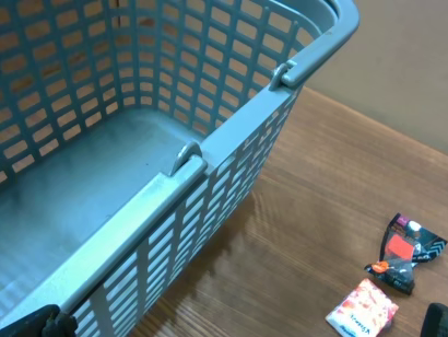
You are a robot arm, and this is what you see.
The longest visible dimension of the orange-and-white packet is 0.072 m.
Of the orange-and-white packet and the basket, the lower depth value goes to the orange-and-white packet.
